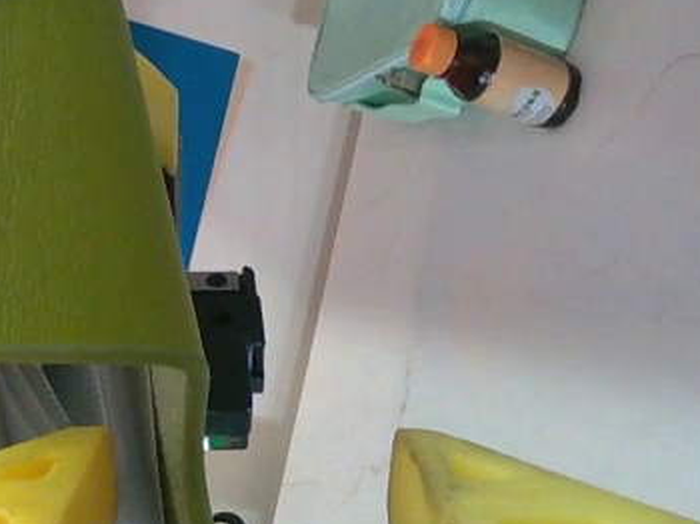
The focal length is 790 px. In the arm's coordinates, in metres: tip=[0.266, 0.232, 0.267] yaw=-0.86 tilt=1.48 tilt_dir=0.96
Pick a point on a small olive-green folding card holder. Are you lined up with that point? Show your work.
Small olive-green folding card holder: pixel (21, 73)
Spot straight below the gripper: (253, 465)
Offset right in the picture ~ 0.028 m (measured parallel to the ground, though from here the point appears left of the landing spot)
Offset up in the picture ~ 0.023 m
Picture right, in the arm's axes = (cos(yaw), sin(yaw)) = (cos(-0.86), sin(-0.86)) = (0.652, -0.758)
Picture up, in the arm's axes = (-sin(yaw), cos(yaw)) = (0.758, 0.652)
Move = offset right * picture right + offset up * picture up = 0.028 * (0.652, -0.758) + 0.023 * (0.758, 0.652) = (0.036, -0.006) m
Goal = tip + move = (0.266, 0.232) + (0.036, -0.006) = (0.302, 0.226) m
Distance to move = sqrt(0.036**2 + (-0.006)**2) = 0.036 m
Lined up (within 0.02 m)? 0.036 >= 0.02, so no
